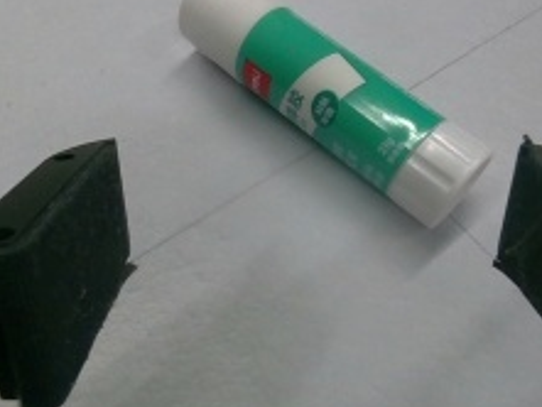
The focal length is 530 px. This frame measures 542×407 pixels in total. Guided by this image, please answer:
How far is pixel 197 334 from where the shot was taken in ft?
0.43

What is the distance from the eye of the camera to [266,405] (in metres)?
0.12

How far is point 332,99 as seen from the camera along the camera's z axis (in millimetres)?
137

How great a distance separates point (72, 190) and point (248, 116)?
0.09 m

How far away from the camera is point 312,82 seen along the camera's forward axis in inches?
5.50

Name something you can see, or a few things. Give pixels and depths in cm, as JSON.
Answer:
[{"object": "glue stick", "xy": [332, 111], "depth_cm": 13.8}]

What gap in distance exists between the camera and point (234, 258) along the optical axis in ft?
0.46

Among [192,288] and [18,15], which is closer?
[192,288]

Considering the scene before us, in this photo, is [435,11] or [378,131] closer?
[378,131]

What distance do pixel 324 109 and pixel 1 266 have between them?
0.299 feet

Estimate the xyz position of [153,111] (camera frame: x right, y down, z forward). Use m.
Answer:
(-0.036, -0.028, 0.163)

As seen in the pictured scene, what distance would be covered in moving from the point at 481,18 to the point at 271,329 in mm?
130

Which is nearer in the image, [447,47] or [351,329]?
[351,329]

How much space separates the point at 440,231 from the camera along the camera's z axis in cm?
14.4

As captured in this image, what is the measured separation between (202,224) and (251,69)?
0.04 meters

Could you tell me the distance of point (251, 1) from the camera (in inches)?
5.93

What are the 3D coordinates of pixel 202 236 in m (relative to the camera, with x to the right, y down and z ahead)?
(-0.018, 0.009, 0.143)

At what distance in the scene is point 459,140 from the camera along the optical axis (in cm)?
13.0
